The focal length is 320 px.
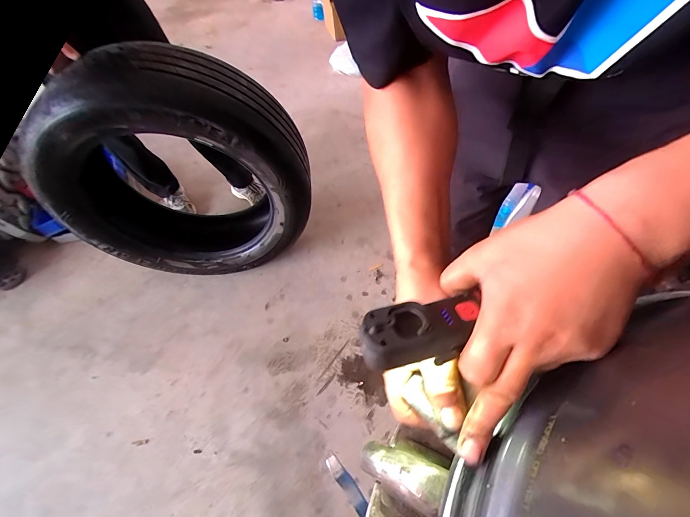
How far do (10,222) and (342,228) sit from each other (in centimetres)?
117.3

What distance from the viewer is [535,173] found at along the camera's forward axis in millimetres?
496

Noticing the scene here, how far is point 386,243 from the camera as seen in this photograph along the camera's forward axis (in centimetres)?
125.4

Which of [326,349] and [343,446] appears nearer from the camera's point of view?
[343,446]

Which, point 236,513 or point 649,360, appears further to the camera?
point 236,513

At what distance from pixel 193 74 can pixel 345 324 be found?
2.627 feet

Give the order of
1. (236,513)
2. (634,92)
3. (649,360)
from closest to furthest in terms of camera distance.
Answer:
(649,360), (634,92), (236,513)

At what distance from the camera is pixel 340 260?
123.1cm

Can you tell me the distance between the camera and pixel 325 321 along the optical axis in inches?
43.24

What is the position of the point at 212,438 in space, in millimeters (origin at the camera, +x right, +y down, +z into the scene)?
(-376, 510, 915)

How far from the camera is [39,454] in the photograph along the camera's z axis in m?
0.919

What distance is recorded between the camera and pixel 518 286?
0.198 meters

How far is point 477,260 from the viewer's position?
0.757ft

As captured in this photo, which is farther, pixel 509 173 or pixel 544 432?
pixel 509 173

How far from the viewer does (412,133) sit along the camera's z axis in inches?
12.12

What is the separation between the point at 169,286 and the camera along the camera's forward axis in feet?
3.831

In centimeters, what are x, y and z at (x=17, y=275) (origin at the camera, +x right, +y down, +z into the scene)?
(-127.3, 6.5, 125.4)

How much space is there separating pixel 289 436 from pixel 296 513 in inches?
6.88

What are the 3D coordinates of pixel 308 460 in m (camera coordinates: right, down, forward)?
(-0.098, 0.544, 0.870)

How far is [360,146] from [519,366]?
160.1 centimetres

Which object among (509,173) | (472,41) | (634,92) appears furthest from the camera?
(509,173)

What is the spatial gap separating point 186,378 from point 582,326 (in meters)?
1.109

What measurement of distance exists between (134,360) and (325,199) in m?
0.920
